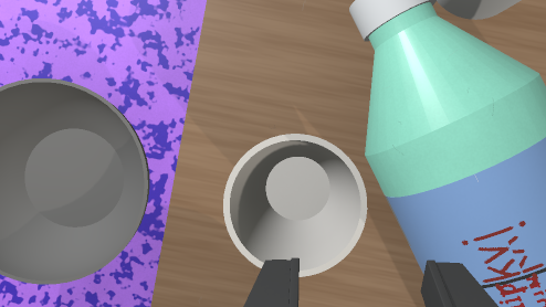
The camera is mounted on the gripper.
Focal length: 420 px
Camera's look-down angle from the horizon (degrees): 86
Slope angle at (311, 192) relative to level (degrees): 0
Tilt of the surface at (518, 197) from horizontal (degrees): 3
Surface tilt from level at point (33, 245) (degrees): 45
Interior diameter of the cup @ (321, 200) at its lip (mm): 42
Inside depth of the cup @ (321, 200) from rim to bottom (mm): 56
